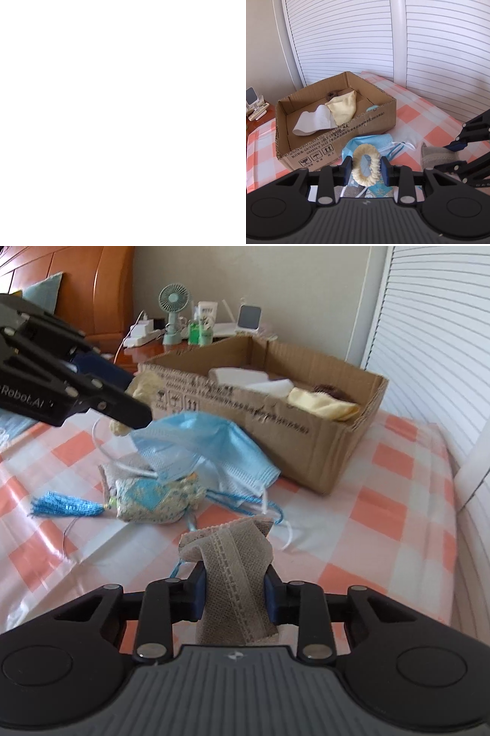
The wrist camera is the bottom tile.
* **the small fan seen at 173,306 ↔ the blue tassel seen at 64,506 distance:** 30.8 inches.
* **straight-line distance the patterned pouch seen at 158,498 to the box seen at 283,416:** 4.9 inches.
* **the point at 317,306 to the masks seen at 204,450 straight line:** 35.6 inches.
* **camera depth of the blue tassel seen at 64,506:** 8.7 inches.
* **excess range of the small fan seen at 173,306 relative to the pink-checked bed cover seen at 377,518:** 18.8 inches.
